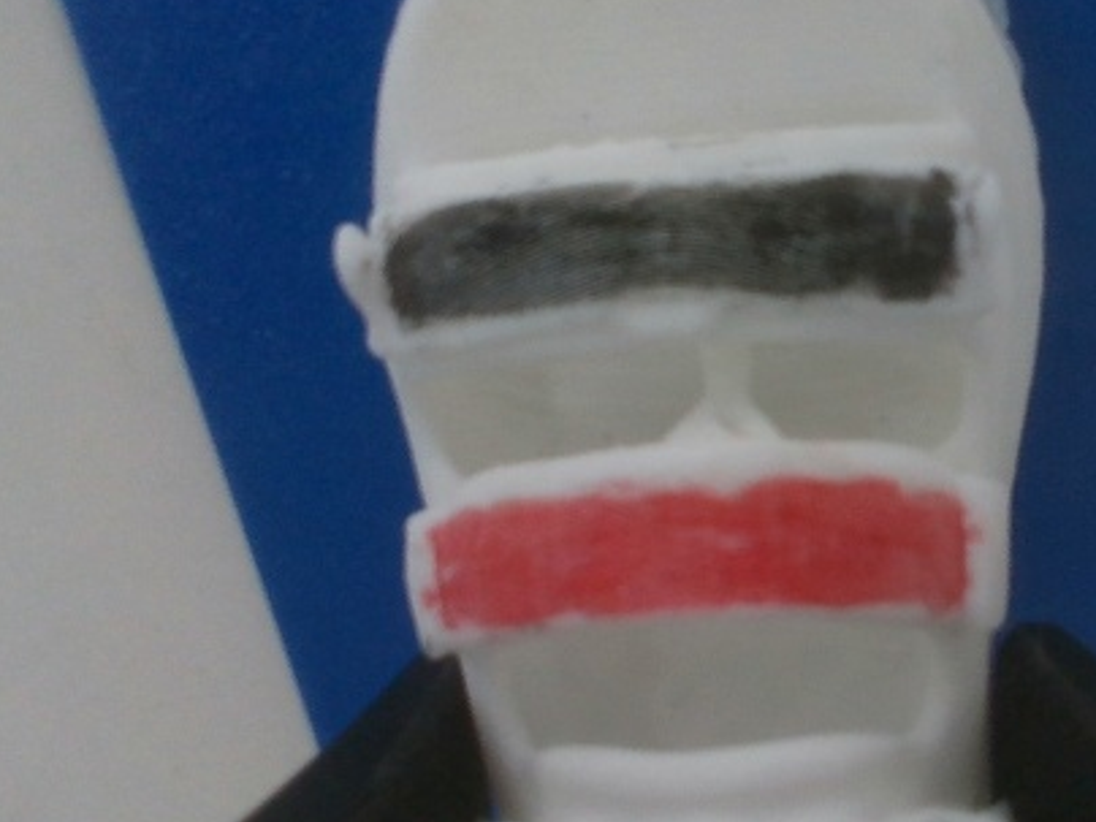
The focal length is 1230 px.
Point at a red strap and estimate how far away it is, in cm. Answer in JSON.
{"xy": [695, 554], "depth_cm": 7.5}
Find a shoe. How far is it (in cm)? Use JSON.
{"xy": [695, 427], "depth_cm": 7.9}
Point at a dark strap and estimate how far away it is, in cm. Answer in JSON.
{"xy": [676, 250], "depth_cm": 7.6}
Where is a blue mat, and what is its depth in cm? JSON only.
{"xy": [259, 264], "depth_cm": 13.8}
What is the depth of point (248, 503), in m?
0.150
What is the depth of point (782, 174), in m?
0.076
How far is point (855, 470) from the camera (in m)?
0.078
